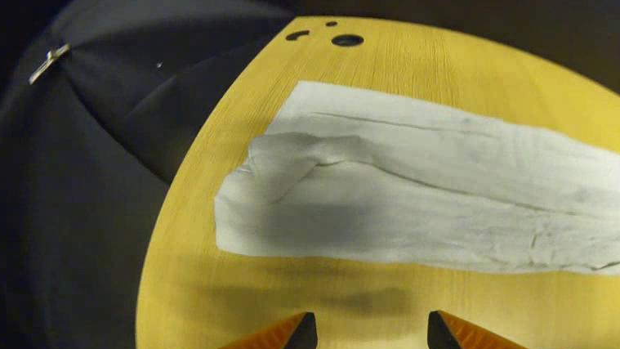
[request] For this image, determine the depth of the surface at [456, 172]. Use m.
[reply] Approximately 0.231m.
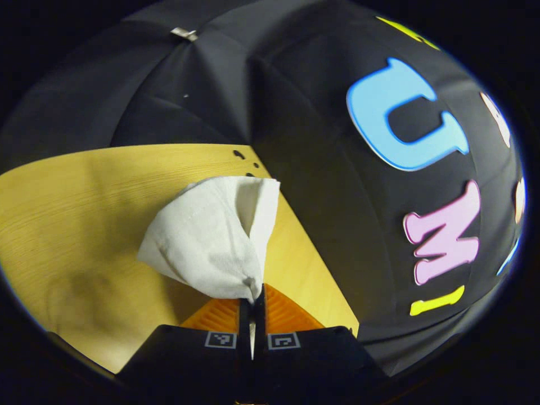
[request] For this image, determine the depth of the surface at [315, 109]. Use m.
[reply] Approximately 0.441m.
